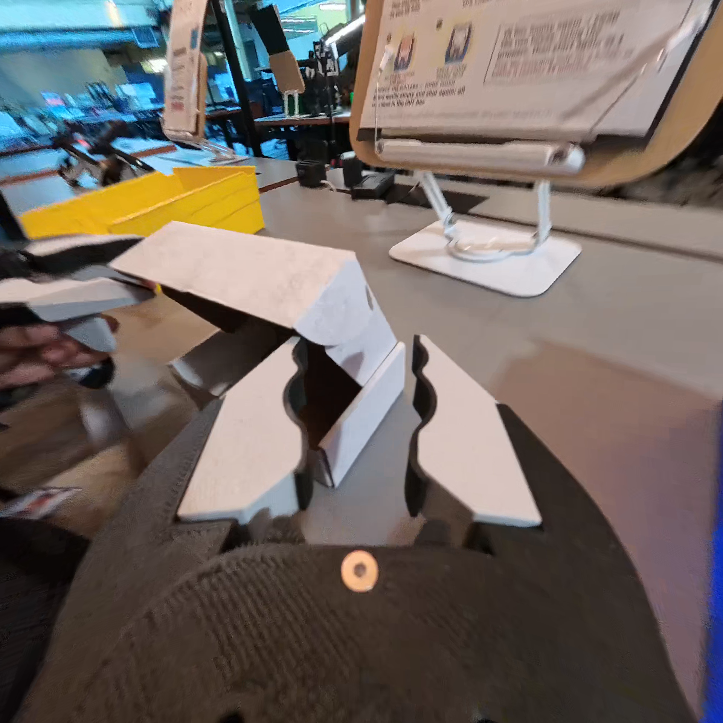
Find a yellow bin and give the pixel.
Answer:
[156, 203]

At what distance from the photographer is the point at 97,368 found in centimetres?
27.9

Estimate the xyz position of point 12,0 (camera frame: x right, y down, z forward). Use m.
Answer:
(-4.883, -5.047, 4.246)

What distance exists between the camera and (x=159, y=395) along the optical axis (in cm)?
29.1

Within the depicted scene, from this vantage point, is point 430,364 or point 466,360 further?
point 466,360

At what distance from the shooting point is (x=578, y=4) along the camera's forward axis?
22.6cm

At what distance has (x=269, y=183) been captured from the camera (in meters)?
0.849

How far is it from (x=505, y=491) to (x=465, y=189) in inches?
29.03

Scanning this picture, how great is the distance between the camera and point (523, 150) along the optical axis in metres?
0.258

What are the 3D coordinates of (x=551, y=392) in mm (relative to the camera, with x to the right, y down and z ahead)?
(158, 26, 251)

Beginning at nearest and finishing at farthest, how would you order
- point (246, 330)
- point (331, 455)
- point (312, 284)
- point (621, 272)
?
point (312, 284) < point (331, 455) < point (246, 330) < point (621, 272)

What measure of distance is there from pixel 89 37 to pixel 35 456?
287.50 inches

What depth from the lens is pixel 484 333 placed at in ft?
1.025

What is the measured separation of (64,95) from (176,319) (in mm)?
7411

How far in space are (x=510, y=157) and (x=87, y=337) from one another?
36.8cm

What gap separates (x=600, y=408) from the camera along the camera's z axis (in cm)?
23.6

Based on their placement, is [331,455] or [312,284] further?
[331,455]

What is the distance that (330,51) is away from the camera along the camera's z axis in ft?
5.887
